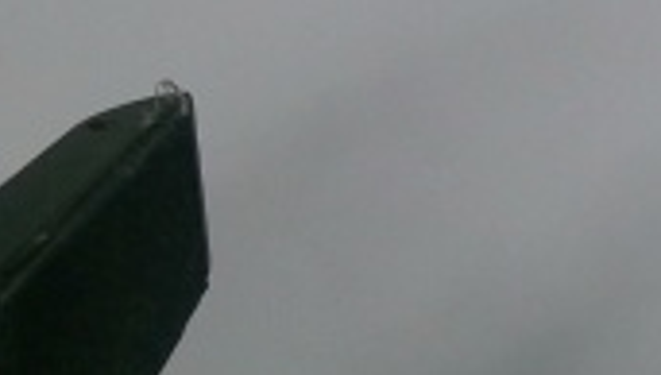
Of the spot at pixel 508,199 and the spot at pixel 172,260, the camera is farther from the spot at pixel 508,199.
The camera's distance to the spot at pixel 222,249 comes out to 18.4 cm.
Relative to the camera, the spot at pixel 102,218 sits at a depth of 7.9 cm.
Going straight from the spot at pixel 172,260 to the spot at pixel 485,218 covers 9.3 cm.
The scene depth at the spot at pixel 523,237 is 16.8 cm.
